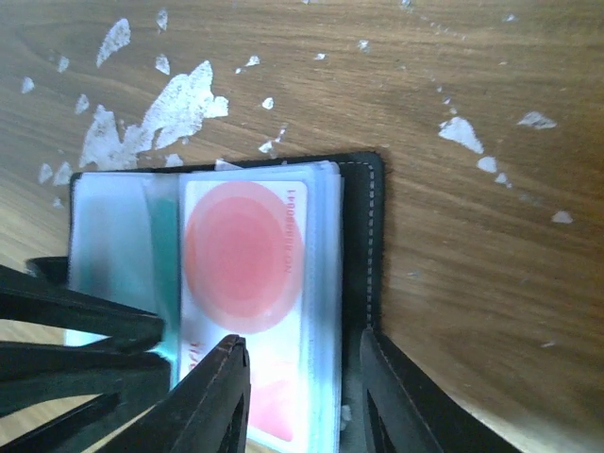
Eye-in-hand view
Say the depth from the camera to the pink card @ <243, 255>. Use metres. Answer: About 0.128 metres
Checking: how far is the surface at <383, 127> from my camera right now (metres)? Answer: About 0.117 metres
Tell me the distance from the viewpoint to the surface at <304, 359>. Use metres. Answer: About 0.120 metres
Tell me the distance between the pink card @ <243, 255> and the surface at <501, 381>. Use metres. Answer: About 0.088 metres
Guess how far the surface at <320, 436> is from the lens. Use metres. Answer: About 0.115 metres
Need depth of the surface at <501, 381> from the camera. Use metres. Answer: About 0.104 metres
